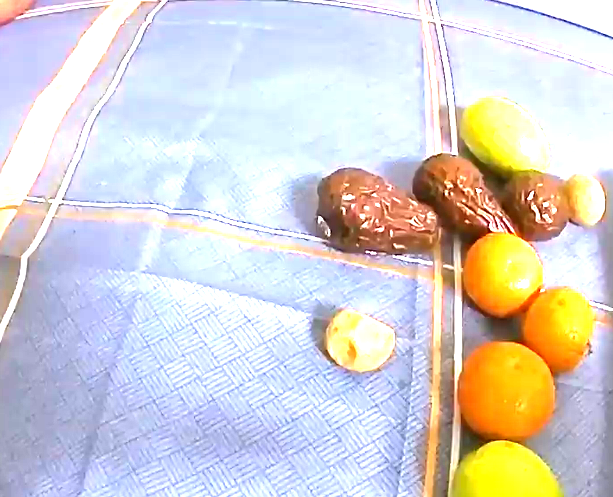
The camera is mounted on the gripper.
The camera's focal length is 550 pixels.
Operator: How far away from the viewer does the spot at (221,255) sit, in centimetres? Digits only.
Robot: 23.9
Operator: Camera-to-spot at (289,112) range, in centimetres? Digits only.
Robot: 29.7
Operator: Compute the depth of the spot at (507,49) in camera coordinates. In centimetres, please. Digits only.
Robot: 35.6
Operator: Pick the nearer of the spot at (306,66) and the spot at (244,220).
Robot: spot at (244,220)
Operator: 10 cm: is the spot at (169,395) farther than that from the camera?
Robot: Yes.
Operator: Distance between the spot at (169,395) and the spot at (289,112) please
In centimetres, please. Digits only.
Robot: 17.1
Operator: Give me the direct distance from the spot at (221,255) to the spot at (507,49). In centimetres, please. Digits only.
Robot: 26.5
